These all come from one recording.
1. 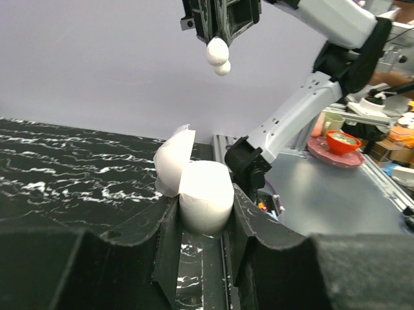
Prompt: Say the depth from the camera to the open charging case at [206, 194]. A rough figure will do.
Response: about 10 centimeters

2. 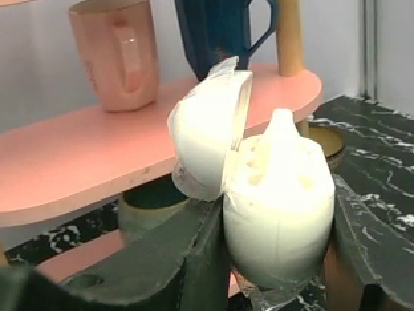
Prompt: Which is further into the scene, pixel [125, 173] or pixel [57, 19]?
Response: pixel [57, 19]

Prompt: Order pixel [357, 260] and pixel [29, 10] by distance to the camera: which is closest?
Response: pixel [357, 260]

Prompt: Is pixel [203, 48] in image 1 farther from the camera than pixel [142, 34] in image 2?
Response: yep

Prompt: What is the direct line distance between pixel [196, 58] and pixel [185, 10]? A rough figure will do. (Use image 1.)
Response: about 49 centimeters

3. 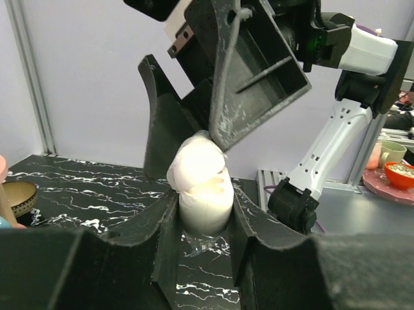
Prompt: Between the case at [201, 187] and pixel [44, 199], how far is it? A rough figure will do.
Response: about 66 centimeters

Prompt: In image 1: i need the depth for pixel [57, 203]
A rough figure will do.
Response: about 49 centimeters

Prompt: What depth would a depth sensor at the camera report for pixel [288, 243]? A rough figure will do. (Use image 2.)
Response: about 10 centimeters

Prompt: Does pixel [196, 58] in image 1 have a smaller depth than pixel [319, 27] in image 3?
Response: nope

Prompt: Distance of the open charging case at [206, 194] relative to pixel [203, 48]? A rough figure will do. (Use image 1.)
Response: about 67 centimeters

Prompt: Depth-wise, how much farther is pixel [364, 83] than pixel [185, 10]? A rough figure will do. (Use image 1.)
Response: about 22 centimeters

